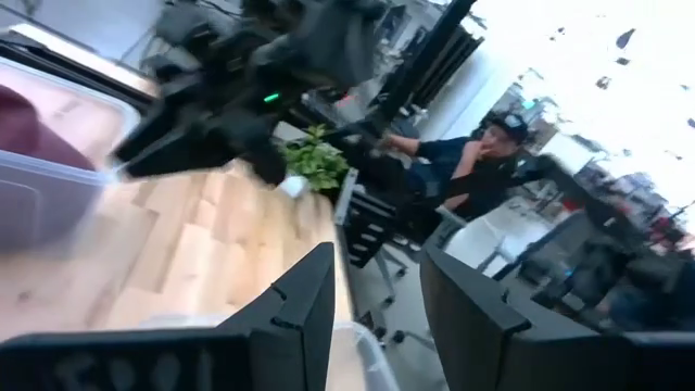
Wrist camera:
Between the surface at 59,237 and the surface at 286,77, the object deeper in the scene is the surface at 59,237.
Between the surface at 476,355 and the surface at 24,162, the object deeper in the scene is the surface at 24,162.
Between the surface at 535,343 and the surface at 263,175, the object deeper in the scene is the surface at 263,175.
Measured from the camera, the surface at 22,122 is 381 mm away.
